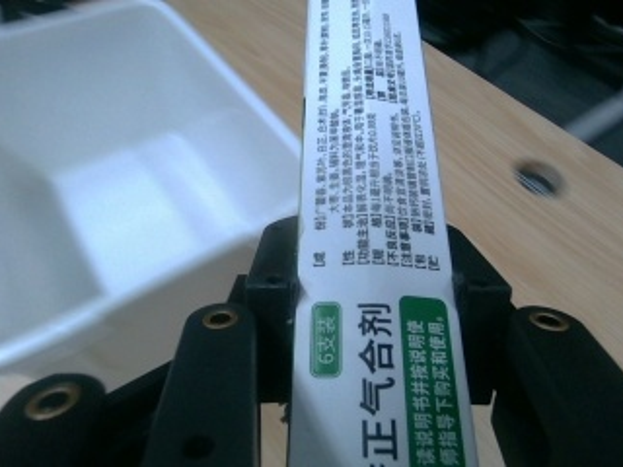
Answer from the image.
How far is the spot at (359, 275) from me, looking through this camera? roughly 8 cm
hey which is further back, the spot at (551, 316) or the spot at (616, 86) the spot at (616, 86)
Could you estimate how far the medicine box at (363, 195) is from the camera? roughly 9 cm
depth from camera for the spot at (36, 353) roughly 18 cm
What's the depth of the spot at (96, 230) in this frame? roughly 35 cm
